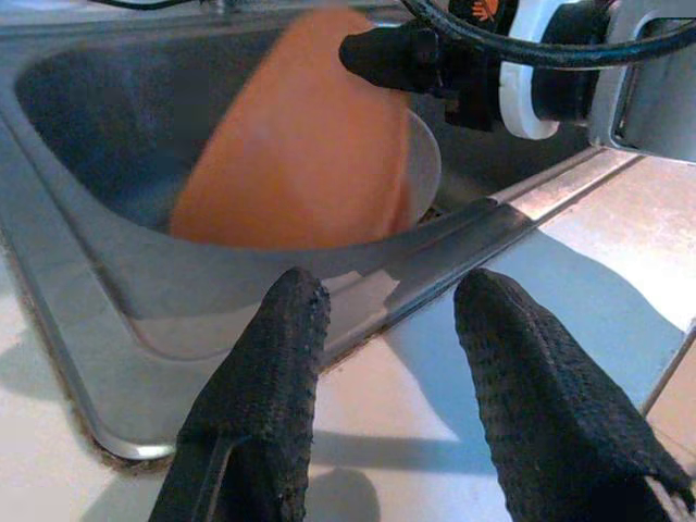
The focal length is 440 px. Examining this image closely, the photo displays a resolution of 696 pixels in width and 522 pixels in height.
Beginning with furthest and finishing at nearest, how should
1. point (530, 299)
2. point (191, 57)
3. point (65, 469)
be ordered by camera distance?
point (191, 57) > point (65, 469) > point (530, 299)

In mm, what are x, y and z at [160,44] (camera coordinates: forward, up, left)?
(412, 216, 181)

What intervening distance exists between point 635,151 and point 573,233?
0.07 m

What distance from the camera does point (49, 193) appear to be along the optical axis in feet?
0.63

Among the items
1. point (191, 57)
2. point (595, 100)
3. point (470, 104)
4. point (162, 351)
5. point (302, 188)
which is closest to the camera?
point (162, 351)

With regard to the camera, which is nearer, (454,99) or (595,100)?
(595,100)

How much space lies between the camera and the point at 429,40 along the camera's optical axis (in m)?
0.18

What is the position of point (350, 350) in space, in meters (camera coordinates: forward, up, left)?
(0.139, -0.026, 0.000)

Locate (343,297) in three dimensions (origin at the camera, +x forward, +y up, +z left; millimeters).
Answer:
(152, -10, 2)

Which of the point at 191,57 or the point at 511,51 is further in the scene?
the point at 191,57

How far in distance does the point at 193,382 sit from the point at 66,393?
0.04 meters

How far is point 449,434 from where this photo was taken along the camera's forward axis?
0.406 ft

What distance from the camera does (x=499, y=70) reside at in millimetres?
169

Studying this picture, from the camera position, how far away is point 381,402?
0.419ft

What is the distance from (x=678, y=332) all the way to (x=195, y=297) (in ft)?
0.61

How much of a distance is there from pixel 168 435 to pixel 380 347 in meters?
0.07

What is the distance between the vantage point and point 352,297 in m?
0.15

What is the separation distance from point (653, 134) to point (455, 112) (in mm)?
83

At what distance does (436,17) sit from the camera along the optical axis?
12.8 centimetres

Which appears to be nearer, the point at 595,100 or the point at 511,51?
the point at 511,51

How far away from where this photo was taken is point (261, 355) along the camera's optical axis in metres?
0.07

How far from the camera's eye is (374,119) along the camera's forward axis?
0.781 feet

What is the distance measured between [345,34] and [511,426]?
232 millimetres
